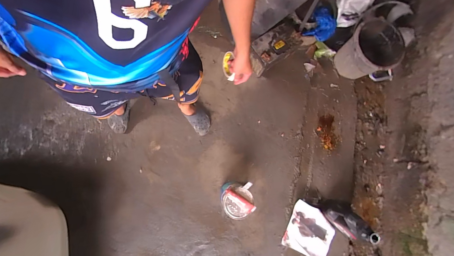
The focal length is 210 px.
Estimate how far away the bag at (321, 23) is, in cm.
132.3
